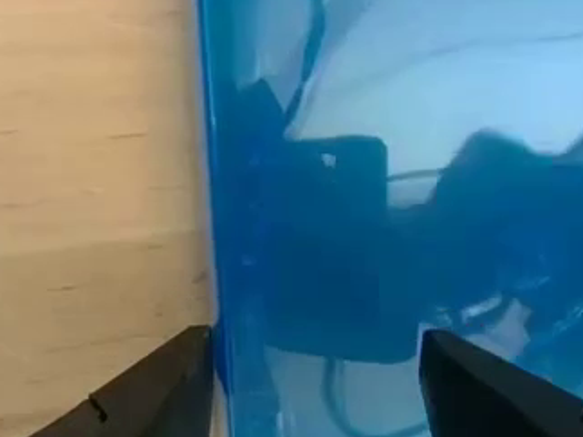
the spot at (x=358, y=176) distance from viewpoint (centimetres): 11
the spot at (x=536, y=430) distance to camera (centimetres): 7
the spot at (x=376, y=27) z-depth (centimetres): 10
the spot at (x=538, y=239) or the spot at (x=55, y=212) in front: spot at (x=55, y=212)
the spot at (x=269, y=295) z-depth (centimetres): 11
